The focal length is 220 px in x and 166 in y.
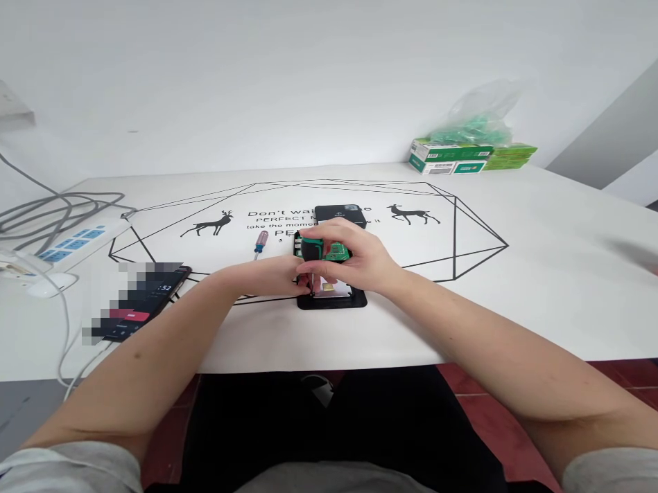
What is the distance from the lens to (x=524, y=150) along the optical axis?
0.751m

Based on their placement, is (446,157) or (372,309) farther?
(446,157)

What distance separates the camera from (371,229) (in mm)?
500

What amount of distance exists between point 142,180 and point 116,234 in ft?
1.281

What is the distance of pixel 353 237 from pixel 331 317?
183 millimetres

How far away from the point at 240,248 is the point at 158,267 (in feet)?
0.485

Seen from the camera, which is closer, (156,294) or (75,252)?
(156,294)

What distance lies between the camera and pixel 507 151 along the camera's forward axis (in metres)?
0.740

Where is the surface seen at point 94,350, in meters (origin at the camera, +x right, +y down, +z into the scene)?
(-0.318, 0.187, 0.260)

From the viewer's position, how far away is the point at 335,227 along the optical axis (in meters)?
0.209

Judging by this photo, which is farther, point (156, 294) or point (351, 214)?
point (351, 214)

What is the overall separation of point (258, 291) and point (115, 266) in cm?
38.8

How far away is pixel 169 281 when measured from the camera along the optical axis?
0.341 meters

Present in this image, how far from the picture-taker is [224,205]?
1.856ft

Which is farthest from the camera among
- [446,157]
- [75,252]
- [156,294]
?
[446,157]

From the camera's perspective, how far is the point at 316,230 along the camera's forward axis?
0.692ft

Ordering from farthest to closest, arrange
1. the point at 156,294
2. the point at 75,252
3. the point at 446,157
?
1. the point at 446,157
2. the point at 75,252
3. the point at 156,294

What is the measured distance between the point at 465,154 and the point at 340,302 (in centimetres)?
71.8

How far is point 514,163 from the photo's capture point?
0.784 metres

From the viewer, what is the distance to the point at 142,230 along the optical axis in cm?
46.5

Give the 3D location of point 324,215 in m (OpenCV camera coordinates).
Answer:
(-0.011, -0.096, 0.507)

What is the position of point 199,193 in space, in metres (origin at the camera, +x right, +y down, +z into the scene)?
(-0.393, -0.216, 0.617)

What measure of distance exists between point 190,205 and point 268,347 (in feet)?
1.746
